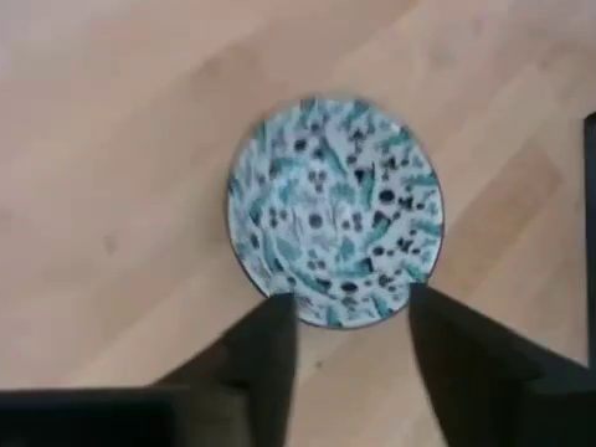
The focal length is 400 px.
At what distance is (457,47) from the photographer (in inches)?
12.30

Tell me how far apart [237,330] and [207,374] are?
17 mm

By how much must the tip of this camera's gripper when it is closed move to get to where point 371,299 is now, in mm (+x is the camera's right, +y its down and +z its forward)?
(27, 22, 111)

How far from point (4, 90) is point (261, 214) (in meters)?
0.149

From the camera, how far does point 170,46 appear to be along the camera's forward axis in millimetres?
245

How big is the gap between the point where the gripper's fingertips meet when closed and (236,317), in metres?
0.141

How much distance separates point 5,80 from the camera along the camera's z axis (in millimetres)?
216

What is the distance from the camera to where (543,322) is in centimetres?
30.5

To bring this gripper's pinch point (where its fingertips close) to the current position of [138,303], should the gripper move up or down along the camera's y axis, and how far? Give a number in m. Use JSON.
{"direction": "down", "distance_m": 0.024}

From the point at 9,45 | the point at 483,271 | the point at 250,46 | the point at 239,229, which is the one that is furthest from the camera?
the point at 483,271

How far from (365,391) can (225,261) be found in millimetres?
123

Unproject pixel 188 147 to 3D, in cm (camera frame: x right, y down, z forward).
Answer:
(-6.5, -4.5, 24.0)

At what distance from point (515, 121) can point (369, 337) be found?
21.5cm

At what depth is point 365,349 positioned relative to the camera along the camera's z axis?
0.847 feet

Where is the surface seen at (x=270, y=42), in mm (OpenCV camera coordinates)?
(-18, -118, 264)

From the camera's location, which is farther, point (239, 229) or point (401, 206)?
point (401, 206)

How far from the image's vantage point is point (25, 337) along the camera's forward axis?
0.205 m

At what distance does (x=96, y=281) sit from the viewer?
21.7 centimetres

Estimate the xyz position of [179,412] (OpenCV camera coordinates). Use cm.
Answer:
(-1.1, 1.7, 3.7)

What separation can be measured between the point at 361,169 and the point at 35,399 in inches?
8.96

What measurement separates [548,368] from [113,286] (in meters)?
0.212

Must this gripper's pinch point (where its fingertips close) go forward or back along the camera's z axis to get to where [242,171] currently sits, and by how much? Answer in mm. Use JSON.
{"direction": "forward", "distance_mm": 89}

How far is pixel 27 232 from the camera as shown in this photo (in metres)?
0.211

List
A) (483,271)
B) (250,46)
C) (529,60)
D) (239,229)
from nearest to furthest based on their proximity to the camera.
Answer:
(239,229) → (250,46) → (483,271) → (529,60)

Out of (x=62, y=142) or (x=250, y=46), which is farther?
(x=250, y=46)

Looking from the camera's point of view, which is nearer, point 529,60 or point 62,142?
point 62,142

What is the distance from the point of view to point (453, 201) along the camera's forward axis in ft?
0.962
